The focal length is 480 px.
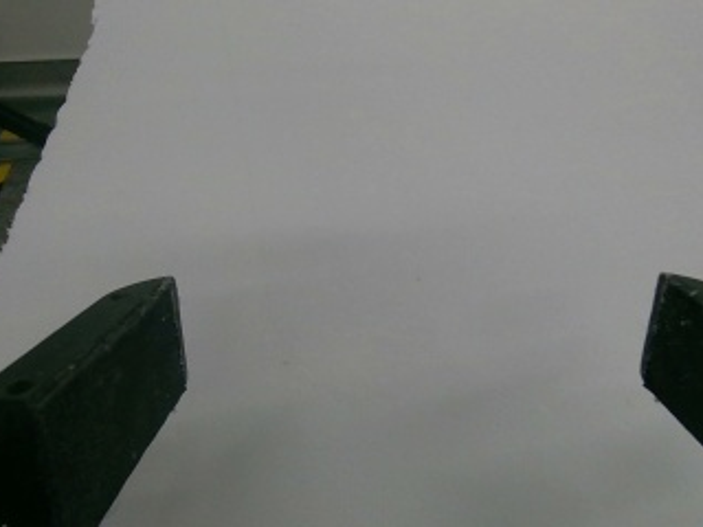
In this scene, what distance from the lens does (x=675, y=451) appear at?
0.420ft

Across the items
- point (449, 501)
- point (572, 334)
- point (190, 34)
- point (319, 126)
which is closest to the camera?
point (449, 501)

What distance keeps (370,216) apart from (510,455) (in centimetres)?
9.5

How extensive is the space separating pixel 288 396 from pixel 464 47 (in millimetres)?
226

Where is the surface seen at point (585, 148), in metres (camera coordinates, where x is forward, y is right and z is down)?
(0.212, 0.106, -0.052)

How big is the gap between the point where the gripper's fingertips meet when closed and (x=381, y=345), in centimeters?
3.9

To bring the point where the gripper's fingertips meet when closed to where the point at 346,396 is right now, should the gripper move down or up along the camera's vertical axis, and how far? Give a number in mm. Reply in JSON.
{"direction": "down", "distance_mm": 31}

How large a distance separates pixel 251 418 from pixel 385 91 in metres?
0.17

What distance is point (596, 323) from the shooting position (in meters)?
0.15

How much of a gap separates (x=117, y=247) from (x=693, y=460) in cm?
19.0

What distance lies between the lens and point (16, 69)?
1.08m

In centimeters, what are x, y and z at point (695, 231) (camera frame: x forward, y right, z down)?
(17.9, 13.2, -1.2)

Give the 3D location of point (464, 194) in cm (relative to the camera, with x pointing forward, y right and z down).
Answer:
(19.0, 4.5, -2.8)

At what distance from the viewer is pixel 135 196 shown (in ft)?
0.60

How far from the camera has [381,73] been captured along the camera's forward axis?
24.8 centimetres

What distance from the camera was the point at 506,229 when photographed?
17.8 centimetres

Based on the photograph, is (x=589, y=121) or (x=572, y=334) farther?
(x=589, y=121)

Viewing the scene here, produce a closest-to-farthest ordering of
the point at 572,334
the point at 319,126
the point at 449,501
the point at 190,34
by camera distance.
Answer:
1. the point at 449,501
2. the point at 572,334
3. the point at 319,126
4. the point at 190,34

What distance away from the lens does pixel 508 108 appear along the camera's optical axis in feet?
0.76

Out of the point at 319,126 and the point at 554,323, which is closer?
the point at 554,323

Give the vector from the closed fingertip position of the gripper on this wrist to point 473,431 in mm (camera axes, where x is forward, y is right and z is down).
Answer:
(19, 22, 39)

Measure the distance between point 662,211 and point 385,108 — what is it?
5.00 inches

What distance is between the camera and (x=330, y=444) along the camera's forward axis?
0.13m

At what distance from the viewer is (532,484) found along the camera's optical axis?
0.12m

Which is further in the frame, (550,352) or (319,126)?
(319,126)

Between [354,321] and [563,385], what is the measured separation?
66 millimetres

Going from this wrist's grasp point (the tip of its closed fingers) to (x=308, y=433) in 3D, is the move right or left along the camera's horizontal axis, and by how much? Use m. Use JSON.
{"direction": "left", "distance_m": 0.024}
